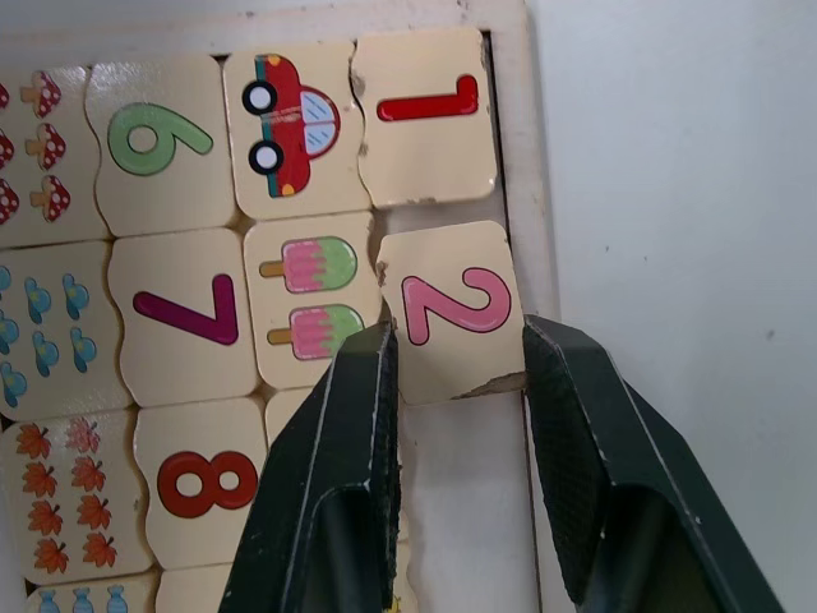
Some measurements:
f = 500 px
Query: Which 3D move takes the pink numeral seen at (421,299) to the tile seen at (447,277), stated as camera left/right, up/down and forward/back distances? In cm, please.
Result: right 0.5 cm / up 0.4 cm / forward 0.1 cm
Query: In this gripper camera view, is the tile narrow enough to fit between fingers that open to 4 cm? Reply YES or NO.
Result: YES
